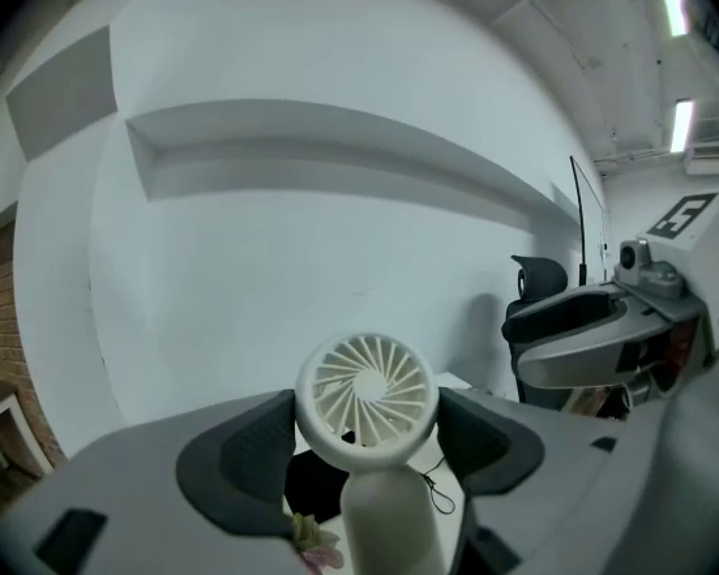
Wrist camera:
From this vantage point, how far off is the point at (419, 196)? About 62.4 centimeters.
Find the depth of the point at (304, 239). 51.2 centimeters, roughly.
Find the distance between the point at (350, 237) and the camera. 55.4 centimeters or so.
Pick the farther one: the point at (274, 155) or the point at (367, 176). The point at (367, 176) lies farther out.
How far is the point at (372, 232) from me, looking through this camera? About 57.6 centimeters from the camera.
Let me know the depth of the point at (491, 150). The point at (491, 150) sits about 52.4 centimeters away.
